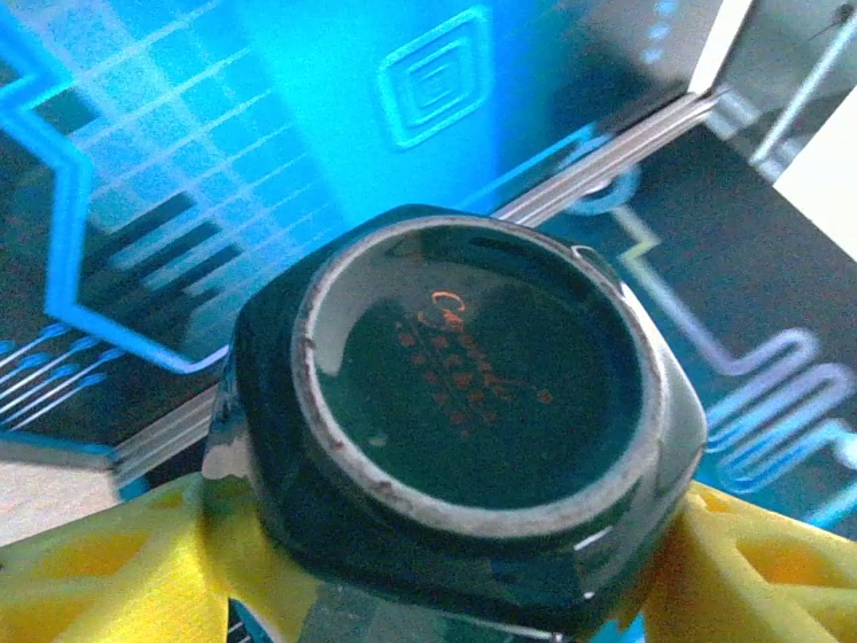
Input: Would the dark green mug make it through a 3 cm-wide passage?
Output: No
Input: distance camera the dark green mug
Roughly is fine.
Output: About 8 cm from the camera.
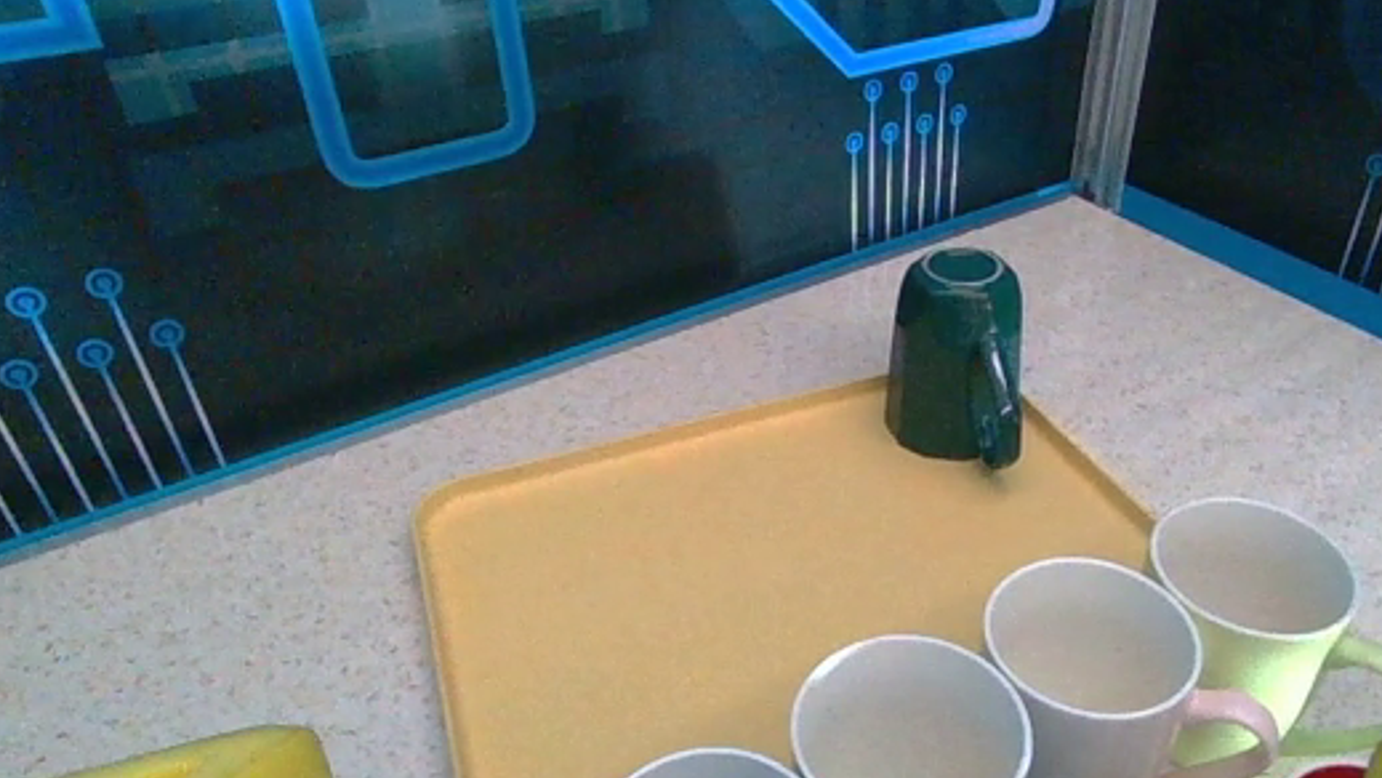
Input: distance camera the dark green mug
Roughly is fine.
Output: About 61 cm from the camera.
